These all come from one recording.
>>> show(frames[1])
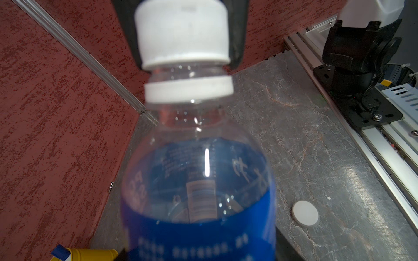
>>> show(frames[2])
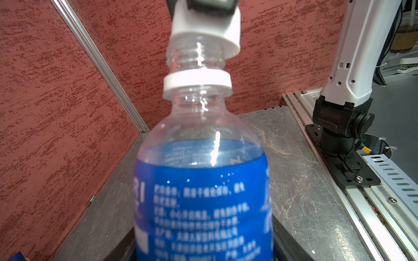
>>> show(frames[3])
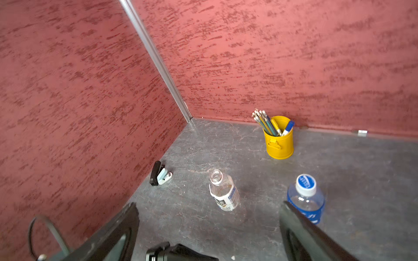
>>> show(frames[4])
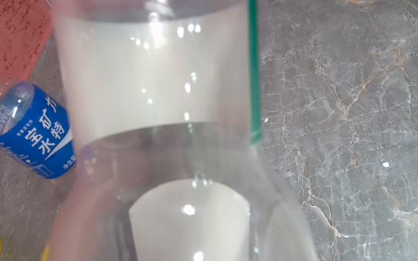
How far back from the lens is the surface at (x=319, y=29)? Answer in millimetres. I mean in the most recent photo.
approx. 399 mm
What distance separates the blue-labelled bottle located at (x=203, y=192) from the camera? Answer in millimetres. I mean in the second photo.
approx. 46 mm
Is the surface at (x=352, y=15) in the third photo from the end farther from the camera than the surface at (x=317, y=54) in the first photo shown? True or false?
false
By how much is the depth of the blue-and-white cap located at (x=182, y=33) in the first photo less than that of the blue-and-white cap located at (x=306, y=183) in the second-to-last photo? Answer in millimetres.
218 mm
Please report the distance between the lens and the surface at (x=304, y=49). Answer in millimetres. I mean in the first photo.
approx. 482 mm
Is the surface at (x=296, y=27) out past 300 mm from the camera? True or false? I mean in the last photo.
true
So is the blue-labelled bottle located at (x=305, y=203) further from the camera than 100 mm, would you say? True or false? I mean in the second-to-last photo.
true
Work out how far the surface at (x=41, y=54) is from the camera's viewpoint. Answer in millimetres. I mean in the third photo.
approx. 455 mm
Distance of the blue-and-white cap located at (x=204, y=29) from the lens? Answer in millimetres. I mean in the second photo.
approx. 55 mm
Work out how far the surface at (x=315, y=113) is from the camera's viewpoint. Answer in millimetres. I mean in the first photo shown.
approx. 352 mm
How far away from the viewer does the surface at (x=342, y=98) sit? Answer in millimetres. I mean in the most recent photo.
approx. 330 mm
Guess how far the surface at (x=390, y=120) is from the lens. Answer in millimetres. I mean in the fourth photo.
approx. 298 mm
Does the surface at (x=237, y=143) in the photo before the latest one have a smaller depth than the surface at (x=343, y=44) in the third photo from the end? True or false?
false
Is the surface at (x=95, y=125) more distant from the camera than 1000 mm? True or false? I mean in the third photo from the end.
false
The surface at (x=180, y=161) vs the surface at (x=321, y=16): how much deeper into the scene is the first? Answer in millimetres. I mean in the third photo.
approx. 345 mm
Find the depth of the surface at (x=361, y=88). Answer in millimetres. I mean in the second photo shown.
approx. 255 mm
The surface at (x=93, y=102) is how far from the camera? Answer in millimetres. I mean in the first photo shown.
approx. 596 mm
